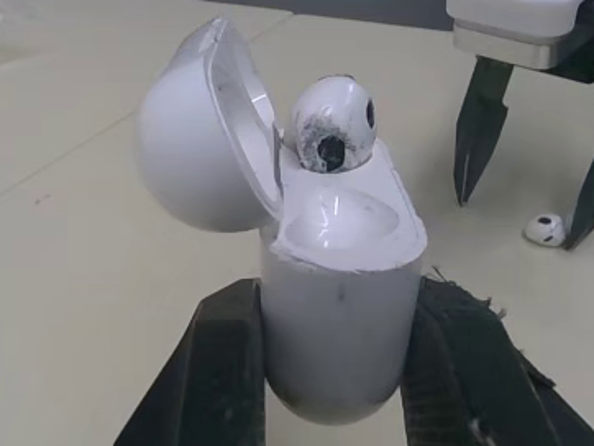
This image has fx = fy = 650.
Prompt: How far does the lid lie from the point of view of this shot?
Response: The range from the camera to the lid is 71 millimeters.

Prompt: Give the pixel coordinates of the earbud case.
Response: column 343, row 323

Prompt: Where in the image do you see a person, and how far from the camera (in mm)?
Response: The camera can't see the person from here.

